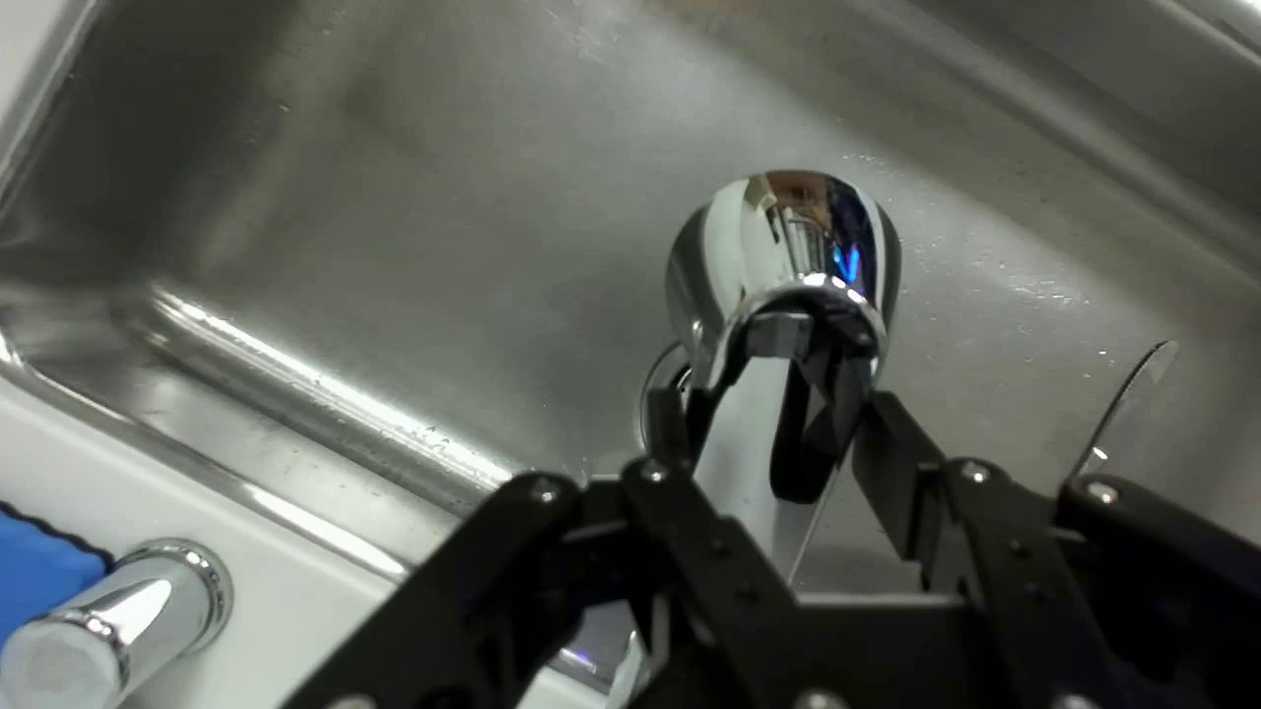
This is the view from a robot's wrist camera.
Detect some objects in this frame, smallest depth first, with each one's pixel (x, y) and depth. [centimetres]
1. chrome faucet: [781, 289]; 17.2 cm
2. chrome faucet: [165, 601]; 29.2 cm
3. blue sponge: [41, 568]; 29.9 cm
4. stainless steel sink: [359, 269]; 46.3 cm

